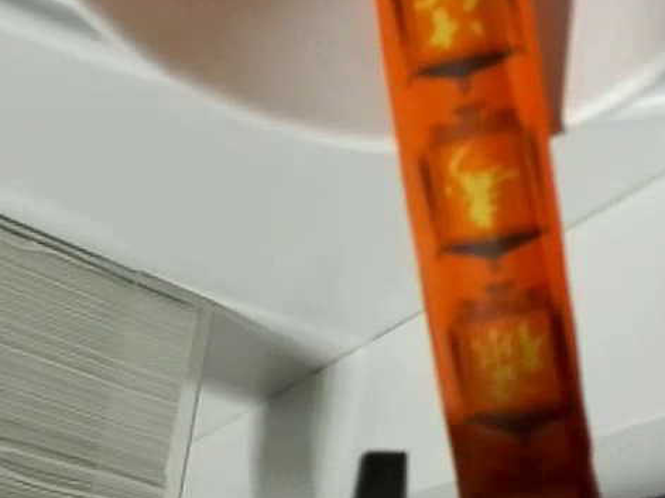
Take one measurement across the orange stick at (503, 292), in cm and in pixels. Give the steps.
True span ~ 2.2 cm
Opposite edges: (425, 304), (567, 283)
Apparent span = sqrt((567 - 425)**2 + (304 - 283)**2) = 144 px
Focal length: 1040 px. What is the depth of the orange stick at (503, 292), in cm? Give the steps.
Depth = focal length * true span / apparent span = 1040 * 2.2 / 144 = 15.9 cm
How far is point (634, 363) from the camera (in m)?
0.409
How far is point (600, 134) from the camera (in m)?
0.396
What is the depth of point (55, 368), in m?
0.526
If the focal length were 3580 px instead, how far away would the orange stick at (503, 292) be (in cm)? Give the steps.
Depth = focal length * true span / apparent span = 3580 * 2.2 / 144 = 54.7 cm
